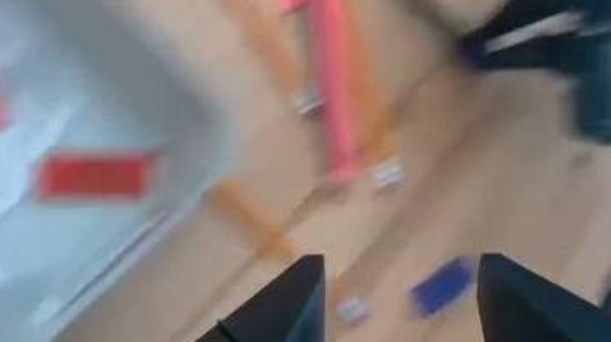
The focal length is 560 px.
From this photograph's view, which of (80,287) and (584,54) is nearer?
(80,287)

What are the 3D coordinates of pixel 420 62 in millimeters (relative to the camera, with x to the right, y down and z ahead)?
(81, -76, 386)

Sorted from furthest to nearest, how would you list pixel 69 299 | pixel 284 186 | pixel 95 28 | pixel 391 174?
pixel 391 174, pixel 284 186, pixel 95 28, pixel 69 299

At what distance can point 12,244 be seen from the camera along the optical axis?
0.833 feet

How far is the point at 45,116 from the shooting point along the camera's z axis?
10.69 inches

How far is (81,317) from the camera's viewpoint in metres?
0.261

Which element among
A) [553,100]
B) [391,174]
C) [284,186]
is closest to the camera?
[284,186]

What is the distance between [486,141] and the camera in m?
0.400

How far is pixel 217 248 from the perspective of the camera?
0.295m

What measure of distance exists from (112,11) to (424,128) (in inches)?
8.01

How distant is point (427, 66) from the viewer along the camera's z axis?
0.389 metres

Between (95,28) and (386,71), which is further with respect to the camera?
(386,71)

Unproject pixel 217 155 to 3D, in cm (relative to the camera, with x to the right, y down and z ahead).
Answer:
(-4.6, -0.8, 30.6)

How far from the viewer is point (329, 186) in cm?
33.3

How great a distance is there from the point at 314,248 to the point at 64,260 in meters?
0.129

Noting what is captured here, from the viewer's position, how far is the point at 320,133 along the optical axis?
338mm

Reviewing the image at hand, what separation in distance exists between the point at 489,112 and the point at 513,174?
0.164 ft

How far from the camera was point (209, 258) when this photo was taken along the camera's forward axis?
29.2 centimetres

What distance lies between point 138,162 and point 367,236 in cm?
13.9

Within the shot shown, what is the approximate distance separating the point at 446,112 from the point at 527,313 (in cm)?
32.2

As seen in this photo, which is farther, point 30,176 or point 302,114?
point 302,114

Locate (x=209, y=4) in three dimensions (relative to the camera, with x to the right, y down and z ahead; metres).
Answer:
(-0.053, -0.094, 0.322)

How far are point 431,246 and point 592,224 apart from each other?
0.575 ft
